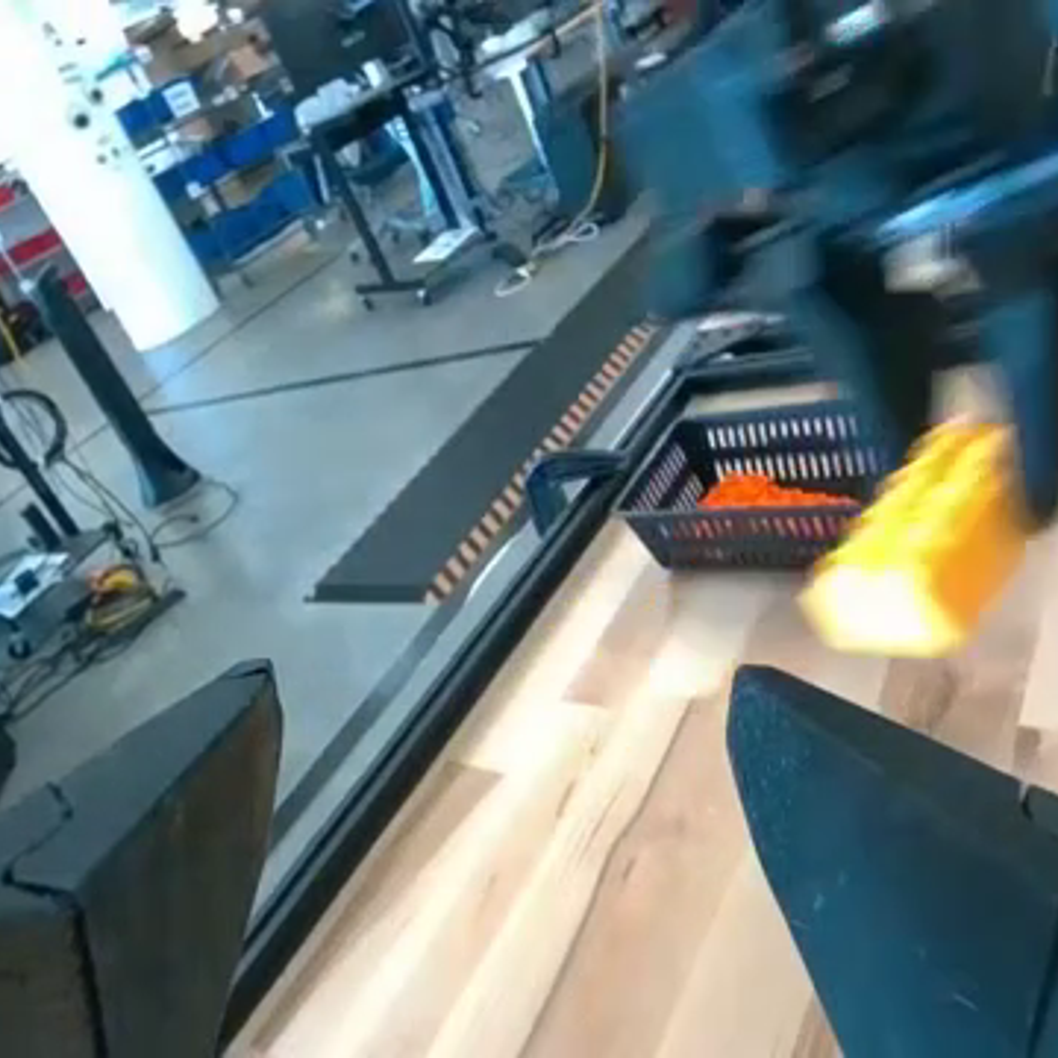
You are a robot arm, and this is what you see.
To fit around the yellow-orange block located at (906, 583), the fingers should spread 3.8 cm.
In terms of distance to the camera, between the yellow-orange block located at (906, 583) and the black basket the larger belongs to the black basket.
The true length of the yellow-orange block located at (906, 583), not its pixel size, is 6.0 cm.
